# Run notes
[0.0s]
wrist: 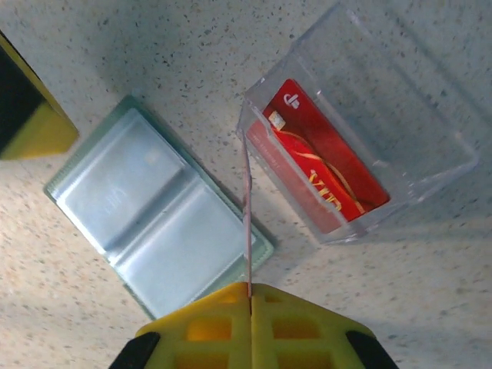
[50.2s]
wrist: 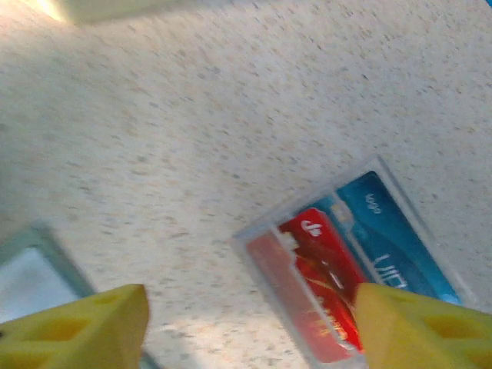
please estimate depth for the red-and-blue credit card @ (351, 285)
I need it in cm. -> 16.5 centimeters
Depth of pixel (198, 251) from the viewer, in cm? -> 19.3 centimeters
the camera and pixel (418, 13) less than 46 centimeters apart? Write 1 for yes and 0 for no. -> 1
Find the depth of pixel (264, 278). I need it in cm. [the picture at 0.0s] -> 21.3 centimeters
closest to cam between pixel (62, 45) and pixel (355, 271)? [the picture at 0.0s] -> pixel (355, 271)
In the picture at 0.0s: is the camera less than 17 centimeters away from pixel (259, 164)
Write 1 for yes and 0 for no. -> 0
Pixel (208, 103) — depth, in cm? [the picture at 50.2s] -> 21.3 centimeters
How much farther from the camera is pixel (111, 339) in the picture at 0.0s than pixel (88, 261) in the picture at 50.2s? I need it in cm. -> 5.0 centimeters
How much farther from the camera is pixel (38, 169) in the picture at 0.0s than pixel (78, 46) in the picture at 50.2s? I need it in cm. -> 4.2 centimeters
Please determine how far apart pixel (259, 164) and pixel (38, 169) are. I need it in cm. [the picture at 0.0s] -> 18.2 centimeters
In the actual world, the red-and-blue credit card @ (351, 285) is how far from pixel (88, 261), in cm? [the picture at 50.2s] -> 15.3 centimeters
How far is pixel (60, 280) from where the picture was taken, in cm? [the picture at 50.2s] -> 16.7 centimeters
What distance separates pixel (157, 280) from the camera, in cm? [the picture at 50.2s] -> 18.5 centimeters
